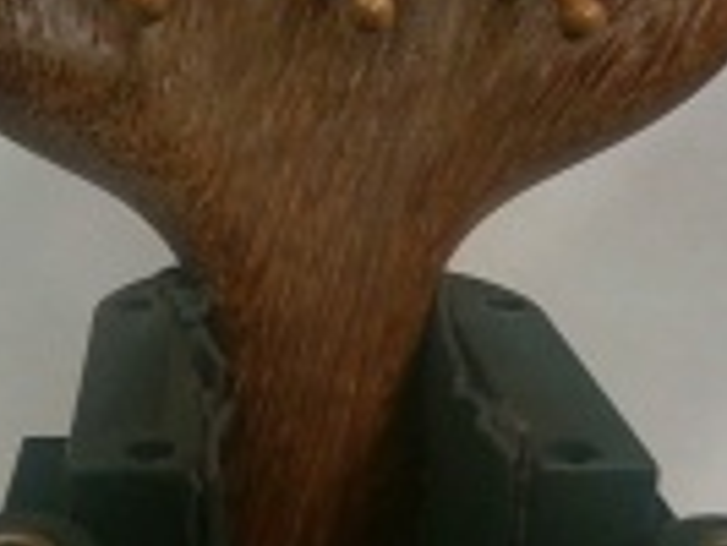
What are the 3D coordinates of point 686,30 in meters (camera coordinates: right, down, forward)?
(0.024, -0.018, 0.094)

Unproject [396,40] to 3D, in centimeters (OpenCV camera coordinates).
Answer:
(0.2, -1.7, 9.0)

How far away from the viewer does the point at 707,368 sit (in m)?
0.225

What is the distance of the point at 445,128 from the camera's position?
0.091 m

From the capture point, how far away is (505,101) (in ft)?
0.300

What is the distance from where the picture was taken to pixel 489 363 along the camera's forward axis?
0.290ft

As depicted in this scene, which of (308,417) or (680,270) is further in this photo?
(680,270)

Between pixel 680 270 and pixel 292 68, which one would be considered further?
pixel 680 270

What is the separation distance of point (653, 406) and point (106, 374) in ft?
0.499

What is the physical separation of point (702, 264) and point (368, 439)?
16.6 centimetres

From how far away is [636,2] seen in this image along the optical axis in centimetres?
9.3

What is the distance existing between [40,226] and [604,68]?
157 mm

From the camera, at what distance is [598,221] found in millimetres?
248

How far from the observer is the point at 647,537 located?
7.5 centimetres

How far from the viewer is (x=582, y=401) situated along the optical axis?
0.084m

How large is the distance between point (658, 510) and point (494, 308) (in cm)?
2.6

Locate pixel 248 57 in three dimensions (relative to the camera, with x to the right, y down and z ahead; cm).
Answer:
(-0.9, -1.6, 8.9)

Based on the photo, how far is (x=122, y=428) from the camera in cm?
7.5

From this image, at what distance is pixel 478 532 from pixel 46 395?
13.8 centimetres

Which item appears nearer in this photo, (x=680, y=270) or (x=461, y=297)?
(x=461, y=297)
